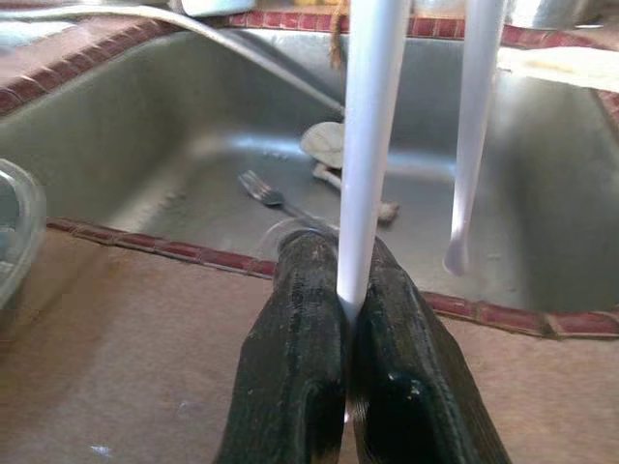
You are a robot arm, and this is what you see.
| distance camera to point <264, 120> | 47.4 cm. |
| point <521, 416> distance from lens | 10.4 cm. |
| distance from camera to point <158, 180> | 43.9 cm. |
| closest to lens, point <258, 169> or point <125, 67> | Point <125, 67>. |
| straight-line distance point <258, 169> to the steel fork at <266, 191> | 4.3 cm. |
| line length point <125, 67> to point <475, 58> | 38.6 cm. |
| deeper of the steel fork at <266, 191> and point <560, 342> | The steel fork at <266, 191>. |
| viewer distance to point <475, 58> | 7.8 cm. |
